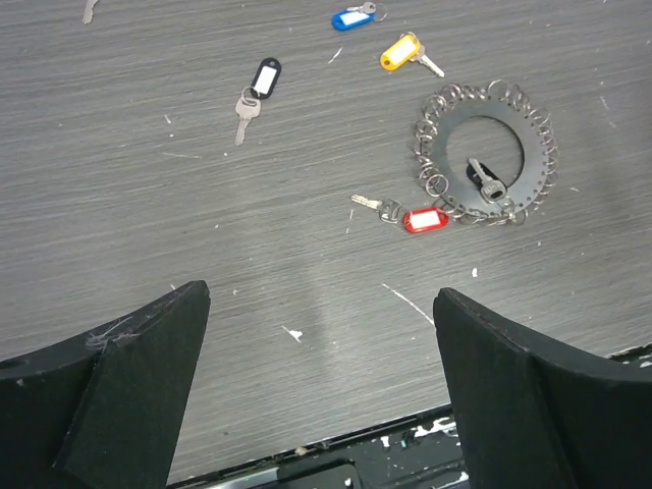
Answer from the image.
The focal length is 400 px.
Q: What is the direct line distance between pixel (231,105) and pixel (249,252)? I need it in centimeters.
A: 15.1cm
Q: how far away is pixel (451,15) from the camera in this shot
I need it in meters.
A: 0.447m
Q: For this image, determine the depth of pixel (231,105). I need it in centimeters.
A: 40.3cm
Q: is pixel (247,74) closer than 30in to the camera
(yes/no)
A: Yes
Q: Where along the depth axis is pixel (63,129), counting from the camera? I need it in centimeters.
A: 38.2cm
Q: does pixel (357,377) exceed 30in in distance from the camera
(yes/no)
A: No
